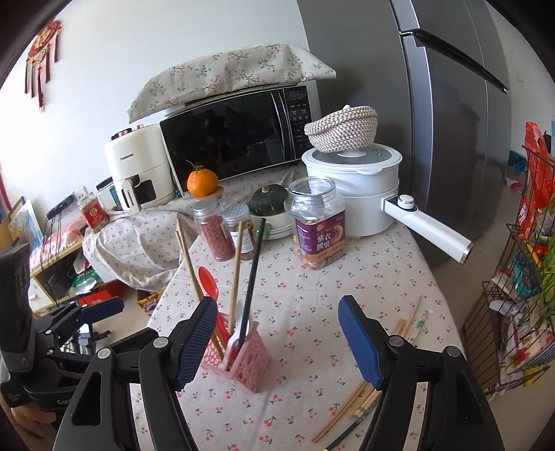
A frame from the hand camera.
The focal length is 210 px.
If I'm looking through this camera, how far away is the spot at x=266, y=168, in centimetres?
roughly 63 cm
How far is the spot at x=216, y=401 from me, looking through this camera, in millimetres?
roughly 241 mm
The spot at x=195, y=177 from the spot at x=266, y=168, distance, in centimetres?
roughly 23 cm
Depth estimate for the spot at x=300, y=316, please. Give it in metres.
roughly 0.35 m
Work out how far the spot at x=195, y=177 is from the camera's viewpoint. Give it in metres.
roughly 0.49 m
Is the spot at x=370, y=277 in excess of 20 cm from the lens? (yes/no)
yes
